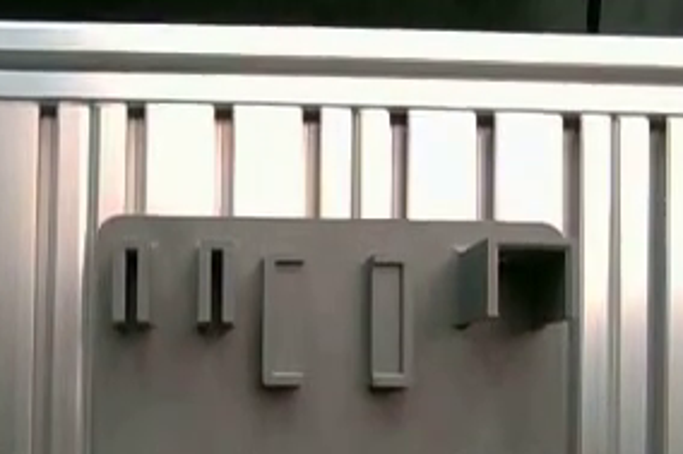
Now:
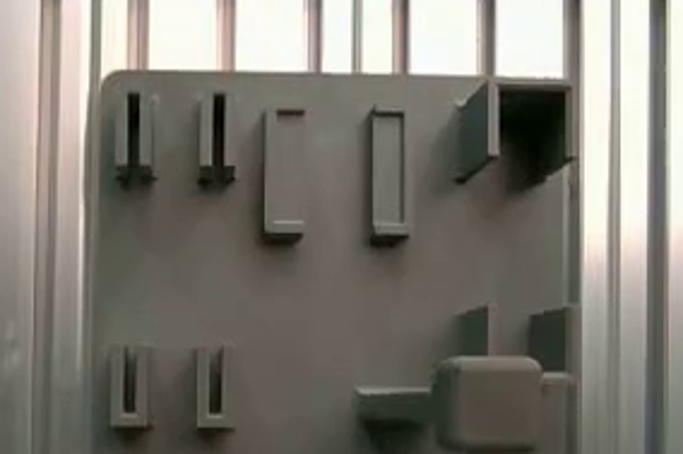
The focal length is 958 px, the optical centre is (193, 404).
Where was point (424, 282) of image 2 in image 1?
[423, 429]
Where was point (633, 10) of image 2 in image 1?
[633, 151]
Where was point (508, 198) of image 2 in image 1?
[508, 343]
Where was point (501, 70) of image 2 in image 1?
[500, 213]
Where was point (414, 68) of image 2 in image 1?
[413, 211]
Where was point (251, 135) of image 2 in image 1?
[249, 282]
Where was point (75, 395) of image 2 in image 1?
out of view
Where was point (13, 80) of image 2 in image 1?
[10, 223]
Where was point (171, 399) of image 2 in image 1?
out of view
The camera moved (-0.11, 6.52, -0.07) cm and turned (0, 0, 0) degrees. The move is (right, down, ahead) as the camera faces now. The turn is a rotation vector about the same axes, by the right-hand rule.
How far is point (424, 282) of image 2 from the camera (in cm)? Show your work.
In image 1: (423, 429)
Lens distortion: small
Without the rotation = (423, 429) rotated by (0, 0, 0) degrees = (423, 429)
Parallax in y = 429 - 282 = 147 px
Pixels from centre = 429 - 404 = 25 px
Depth = (focal length * move down - pixels from centre * move ahead) / parallax = (958 * 6.52 - 25 * (-0.07)) / 147 = (6246.16 - (-1.75)) / 147 = 6247.91 / 147 = 42.5 cm
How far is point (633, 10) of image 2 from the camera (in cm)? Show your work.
In image 1: (633, 151)
Lens distortion: small
Without the rotation = (633, 151) rotated by (0, 0, 0) degrees = (633, 151)
Parallax in y = 151 - 10 = 141 px
Pixels from centre = 151 - 404 = -253 px
Depth = (focal length * move down - pixels from centre * move ahead) / parallax = (958 * 6.52 - (-253) * (-0.07)) / 141 = (6246.16 - 17.71) / 141 = 6228.45 / 141 = 44.2 cm
